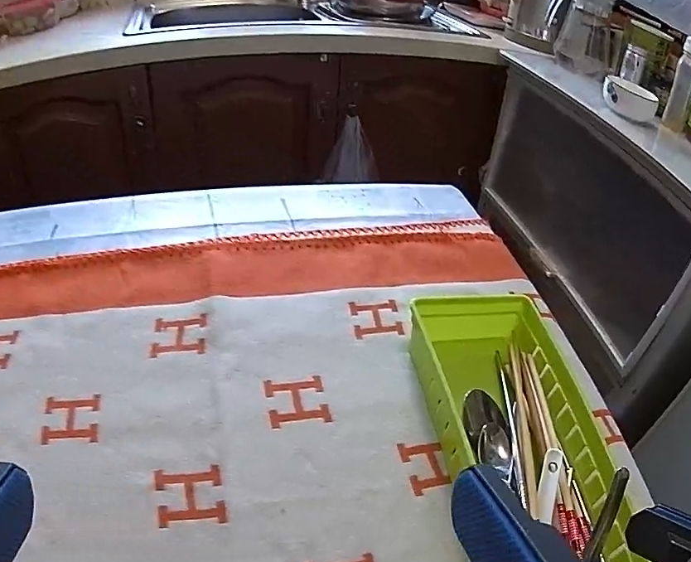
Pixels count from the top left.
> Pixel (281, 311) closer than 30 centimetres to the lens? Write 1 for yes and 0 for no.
0
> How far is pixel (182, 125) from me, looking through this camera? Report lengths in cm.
91.2 centimetres
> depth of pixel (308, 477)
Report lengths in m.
0.331 metres
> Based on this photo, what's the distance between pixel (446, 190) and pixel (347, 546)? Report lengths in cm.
49.7 centimetres
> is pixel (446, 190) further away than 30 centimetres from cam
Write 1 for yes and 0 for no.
1
